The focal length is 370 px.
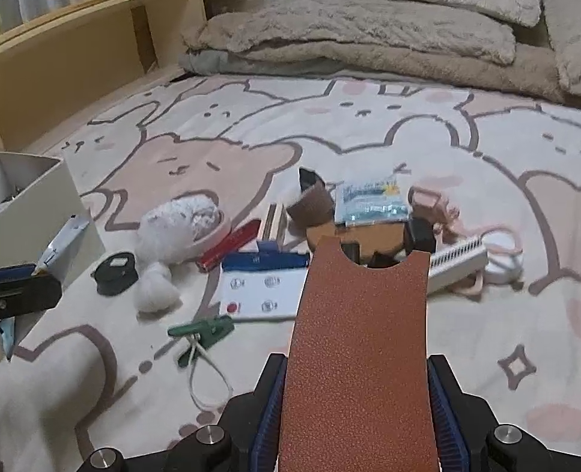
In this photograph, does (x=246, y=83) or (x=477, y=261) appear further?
(x=246, y=83)

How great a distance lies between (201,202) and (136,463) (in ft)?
1.085

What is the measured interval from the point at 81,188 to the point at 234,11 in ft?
3.467

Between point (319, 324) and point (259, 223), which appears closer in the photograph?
point (319, 324)

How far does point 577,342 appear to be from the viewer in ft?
0.643

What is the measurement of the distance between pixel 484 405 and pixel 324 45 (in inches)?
32.76

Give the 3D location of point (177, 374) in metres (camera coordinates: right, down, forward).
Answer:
(-0.085, 0.097, 0.248)

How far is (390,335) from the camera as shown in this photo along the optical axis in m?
0.114

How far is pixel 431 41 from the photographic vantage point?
0.673 meters

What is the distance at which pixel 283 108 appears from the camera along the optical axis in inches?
25.76

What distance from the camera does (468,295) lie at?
254mm

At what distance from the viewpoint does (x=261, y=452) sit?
7.5 cm

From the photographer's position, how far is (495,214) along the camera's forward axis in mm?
328

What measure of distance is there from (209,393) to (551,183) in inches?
16.38

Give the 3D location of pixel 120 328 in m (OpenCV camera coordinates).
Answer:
(-0.152, 0.076, 0.295)

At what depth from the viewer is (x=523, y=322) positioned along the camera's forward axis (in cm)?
22.3

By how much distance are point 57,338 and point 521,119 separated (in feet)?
2.255

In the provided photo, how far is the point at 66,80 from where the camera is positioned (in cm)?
87.8

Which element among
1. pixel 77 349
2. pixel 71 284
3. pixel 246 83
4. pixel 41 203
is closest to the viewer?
pixel 77 349

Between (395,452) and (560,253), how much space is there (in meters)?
0.286

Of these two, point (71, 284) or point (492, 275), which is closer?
point (492, 275)

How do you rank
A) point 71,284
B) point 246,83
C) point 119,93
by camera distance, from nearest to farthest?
point 71,284, point 246,83, point 119,93

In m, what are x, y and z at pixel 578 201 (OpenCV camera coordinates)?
(0.316, -0.047, 0.321)
